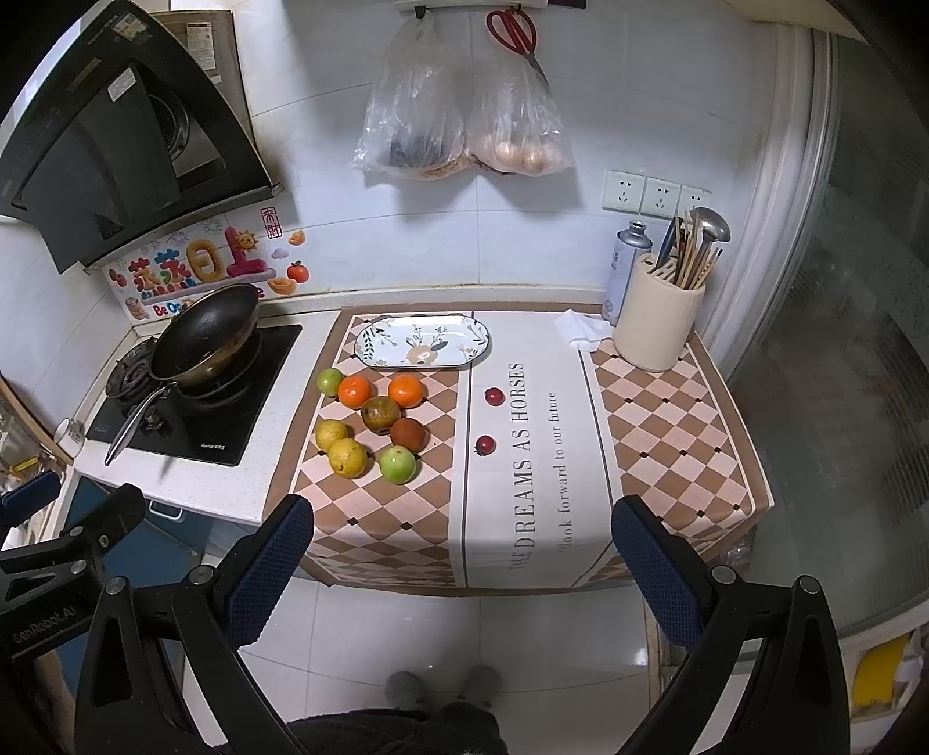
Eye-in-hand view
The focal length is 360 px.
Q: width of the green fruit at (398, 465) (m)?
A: 0.054 m
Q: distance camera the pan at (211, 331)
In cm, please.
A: 70.8 cm
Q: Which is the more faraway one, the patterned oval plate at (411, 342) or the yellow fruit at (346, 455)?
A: The patterned oval plate
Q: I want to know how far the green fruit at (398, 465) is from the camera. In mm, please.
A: 508 mm
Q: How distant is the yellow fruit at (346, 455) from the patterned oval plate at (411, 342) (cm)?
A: 30.9 cm
